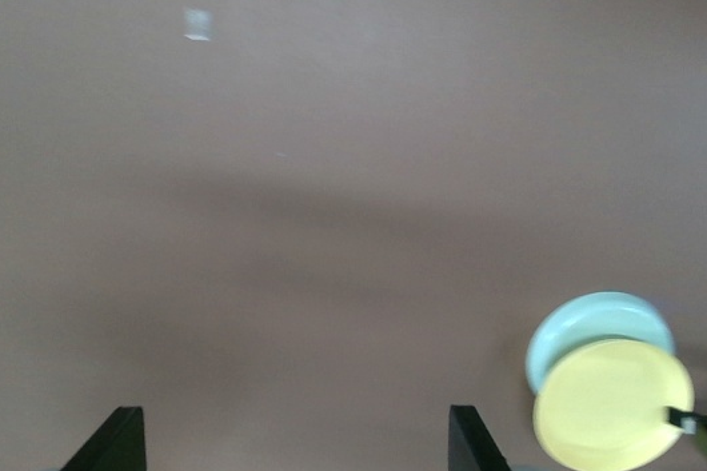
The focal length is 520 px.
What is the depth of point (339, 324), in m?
0.638
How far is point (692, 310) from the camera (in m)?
0.643
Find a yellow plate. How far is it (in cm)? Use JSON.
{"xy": [602, 402], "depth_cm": 63.9}
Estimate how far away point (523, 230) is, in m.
0.614
